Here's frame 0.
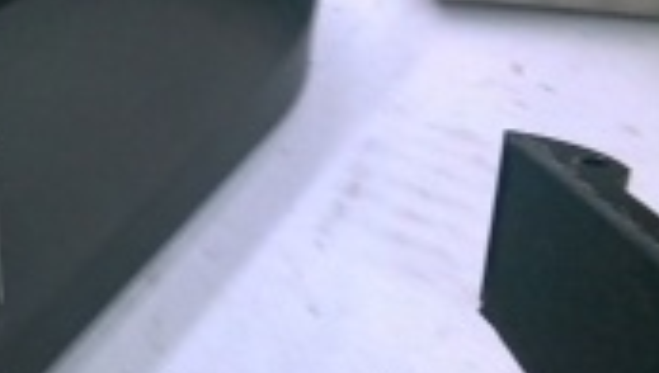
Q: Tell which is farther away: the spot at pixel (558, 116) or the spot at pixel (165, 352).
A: the spot at pixel (558, 116)
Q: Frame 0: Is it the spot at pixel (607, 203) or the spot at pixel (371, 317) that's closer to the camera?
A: the spot at pixel (607, 203)
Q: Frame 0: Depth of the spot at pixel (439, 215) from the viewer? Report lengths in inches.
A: 11.0 in
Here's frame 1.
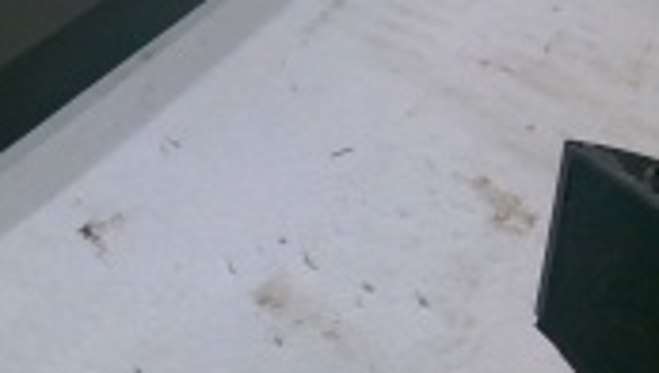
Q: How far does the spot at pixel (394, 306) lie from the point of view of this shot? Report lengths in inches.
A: 8.6 in
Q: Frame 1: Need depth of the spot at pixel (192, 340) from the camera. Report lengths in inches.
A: 7.8 in
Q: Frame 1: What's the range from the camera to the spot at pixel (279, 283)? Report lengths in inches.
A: 8.5 in
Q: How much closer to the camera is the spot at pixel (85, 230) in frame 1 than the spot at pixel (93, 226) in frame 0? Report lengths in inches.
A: 1.6 in
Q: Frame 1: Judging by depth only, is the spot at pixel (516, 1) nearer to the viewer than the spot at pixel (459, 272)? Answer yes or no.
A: no
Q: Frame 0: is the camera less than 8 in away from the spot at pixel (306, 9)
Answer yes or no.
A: no
